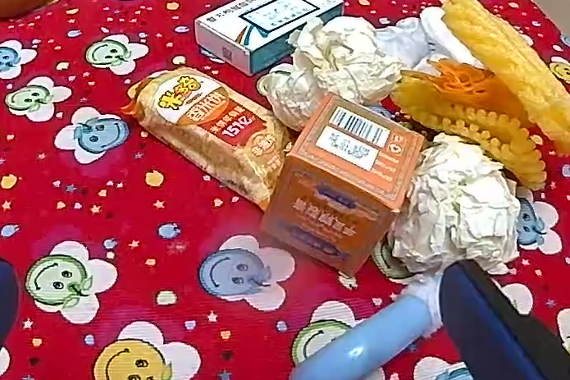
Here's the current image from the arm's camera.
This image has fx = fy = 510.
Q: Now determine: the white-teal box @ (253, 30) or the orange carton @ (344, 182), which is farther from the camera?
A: The white-teal box
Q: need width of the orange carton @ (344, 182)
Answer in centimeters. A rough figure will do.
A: Roughly 4 cm
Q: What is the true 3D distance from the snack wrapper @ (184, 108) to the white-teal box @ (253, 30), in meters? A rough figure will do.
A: Roughly 0.08 m
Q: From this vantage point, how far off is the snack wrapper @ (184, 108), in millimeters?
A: Roughly 245 mm
